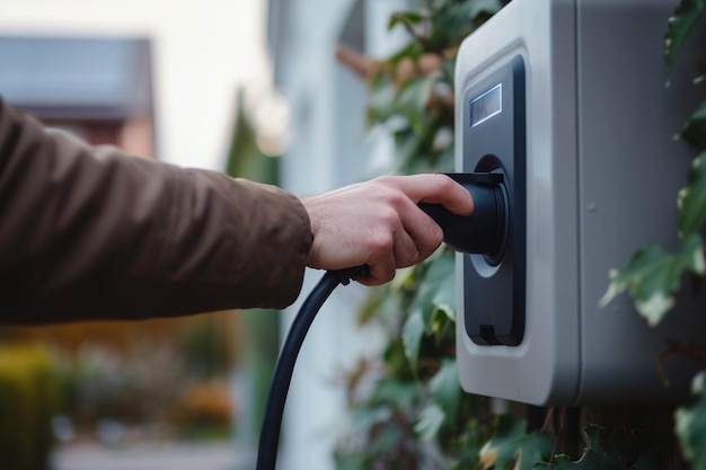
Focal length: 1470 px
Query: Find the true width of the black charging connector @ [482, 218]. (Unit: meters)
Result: 0.06 m.
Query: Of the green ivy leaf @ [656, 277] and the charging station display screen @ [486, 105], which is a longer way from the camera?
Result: The charging station display screen.
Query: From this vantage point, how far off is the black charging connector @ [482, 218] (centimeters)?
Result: 117 cm.
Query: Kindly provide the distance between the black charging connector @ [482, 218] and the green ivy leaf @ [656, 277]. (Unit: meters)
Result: 0.21 m.
